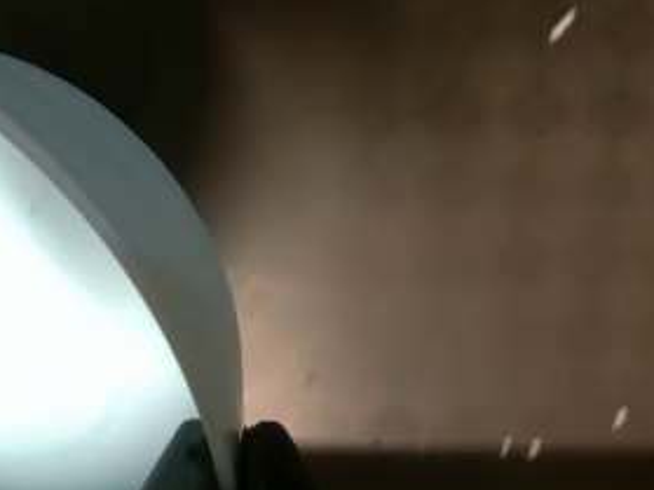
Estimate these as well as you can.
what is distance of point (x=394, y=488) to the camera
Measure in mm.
197 mm
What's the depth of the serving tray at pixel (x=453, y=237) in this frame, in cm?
17.8 cm
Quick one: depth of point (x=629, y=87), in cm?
17.0 cm
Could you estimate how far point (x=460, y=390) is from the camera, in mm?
192 mm
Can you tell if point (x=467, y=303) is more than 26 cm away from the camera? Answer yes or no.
no
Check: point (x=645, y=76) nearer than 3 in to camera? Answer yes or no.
no
